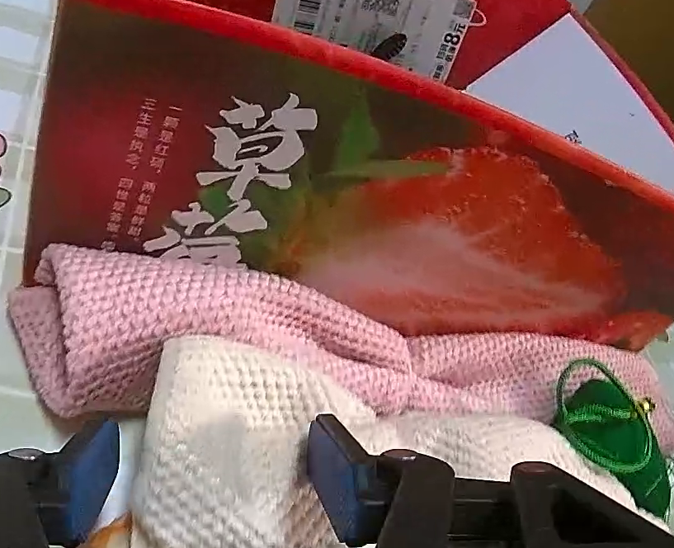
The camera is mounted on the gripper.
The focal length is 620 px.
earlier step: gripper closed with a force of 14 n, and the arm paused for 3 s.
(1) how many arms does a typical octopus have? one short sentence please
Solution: a typical octopus has eight arms.
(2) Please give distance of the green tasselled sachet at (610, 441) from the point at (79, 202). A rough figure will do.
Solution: 22 cm
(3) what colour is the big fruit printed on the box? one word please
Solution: red
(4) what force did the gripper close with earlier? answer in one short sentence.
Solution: the gripper closed with a force of 14 n.
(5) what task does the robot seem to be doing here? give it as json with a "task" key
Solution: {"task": "handling folded knitted cloths next to a box"}
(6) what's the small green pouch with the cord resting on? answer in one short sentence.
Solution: it's resting on the knitted cloths.
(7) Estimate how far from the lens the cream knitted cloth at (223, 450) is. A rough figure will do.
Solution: 15 cm
